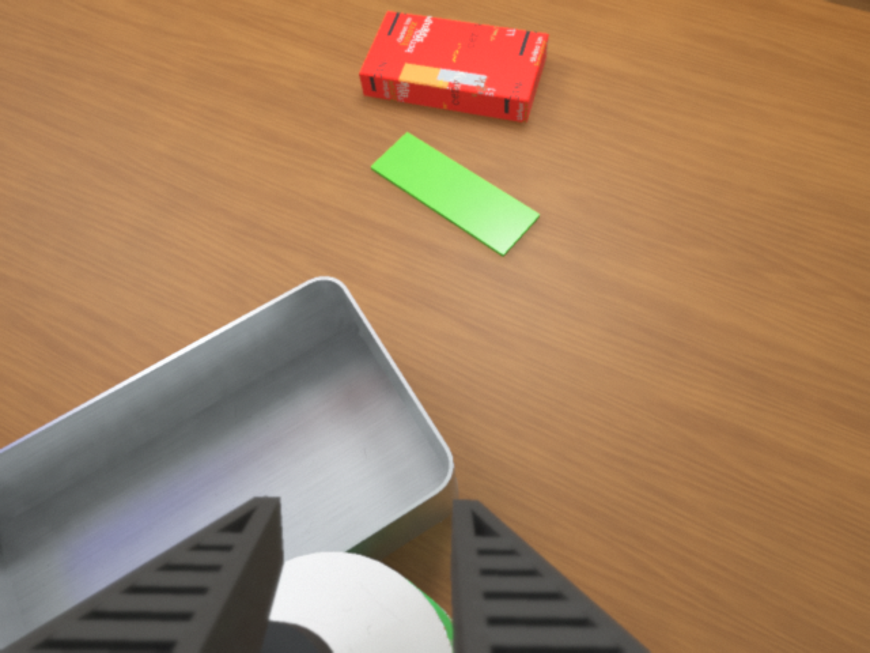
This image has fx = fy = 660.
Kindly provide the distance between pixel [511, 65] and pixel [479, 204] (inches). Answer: 3.8 inches
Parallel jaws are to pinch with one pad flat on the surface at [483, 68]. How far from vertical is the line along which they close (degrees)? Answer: 0°
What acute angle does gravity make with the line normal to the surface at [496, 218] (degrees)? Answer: 0°
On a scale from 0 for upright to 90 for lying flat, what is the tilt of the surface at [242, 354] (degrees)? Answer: 0°
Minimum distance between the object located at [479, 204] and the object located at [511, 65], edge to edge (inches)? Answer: 1.0 inches
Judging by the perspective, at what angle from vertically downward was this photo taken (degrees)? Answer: 26°
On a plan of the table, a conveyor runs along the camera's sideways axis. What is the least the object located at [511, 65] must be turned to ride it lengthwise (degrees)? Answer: 16°
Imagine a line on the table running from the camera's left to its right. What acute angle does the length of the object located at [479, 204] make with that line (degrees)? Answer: 40°
